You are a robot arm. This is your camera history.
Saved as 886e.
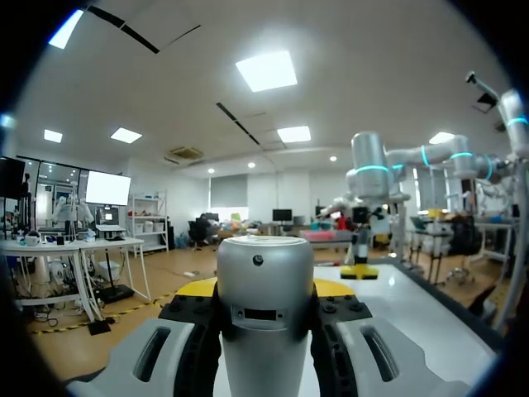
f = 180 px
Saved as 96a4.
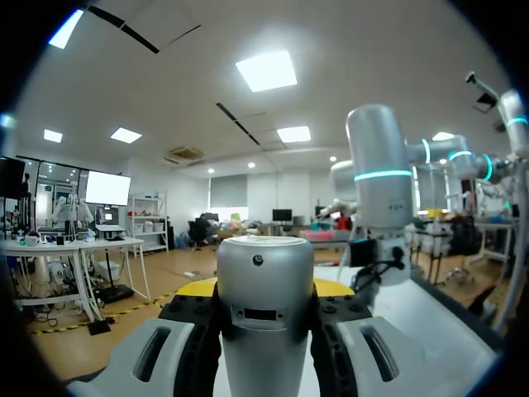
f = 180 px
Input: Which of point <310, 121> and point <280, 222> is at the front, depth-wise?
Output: Point <310, 121>.
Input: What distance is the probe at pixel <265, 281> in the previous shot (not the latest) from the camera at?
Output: 0.07 m.
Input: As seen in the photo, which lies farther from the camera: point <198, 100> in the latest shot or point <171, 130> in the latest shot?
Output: Point <171, 130> in the latest shot.
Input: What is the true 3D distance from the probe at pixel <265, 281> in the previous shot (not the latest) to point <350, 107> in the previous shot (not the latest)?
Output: 3.03 m.
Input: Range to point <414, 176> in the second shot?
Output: 4.08 m.
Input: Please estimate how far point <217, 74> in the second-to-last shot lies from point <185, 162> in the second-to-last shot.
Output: 3.52 m.
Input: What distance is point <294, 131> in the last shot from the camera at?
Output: 3.23 m.
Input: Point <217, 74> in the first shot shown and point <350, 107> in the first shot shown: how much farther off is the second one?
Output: 0.68 m.
